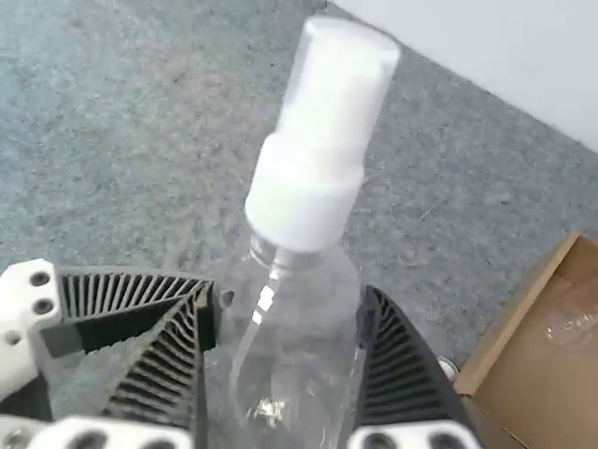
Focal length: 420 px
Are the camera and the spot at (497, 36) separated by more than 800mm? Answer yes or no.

No

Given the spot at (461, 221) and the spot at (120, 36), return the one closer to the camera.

The spot at (461, 221)

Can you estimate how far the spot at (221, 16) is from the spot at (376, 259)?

352mm

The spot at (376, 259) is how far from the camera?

347mm

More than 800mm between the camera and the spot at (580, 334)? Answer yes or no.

No

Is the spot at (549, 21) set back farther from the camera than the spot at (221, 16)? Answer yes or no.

No

